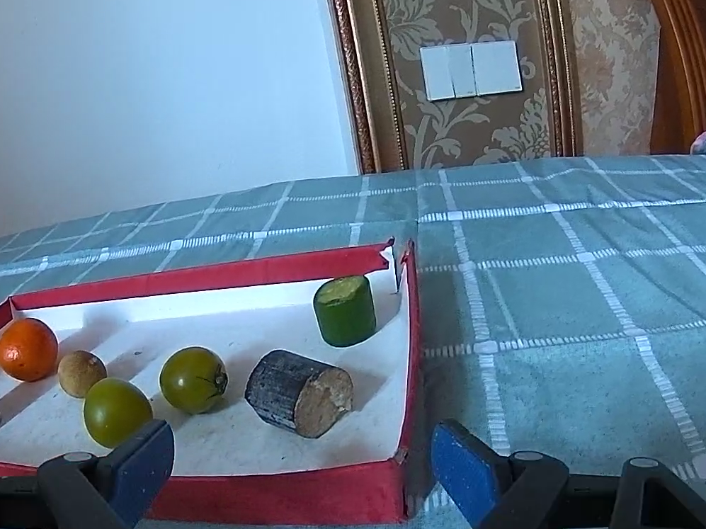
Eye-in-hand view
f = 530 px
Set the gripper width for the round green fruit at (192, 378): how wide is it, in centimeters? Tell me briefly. Looks like 3.4cm.
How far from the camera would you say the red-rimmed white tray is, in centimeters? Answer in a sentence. It's roughly 17.6cm from the lens.
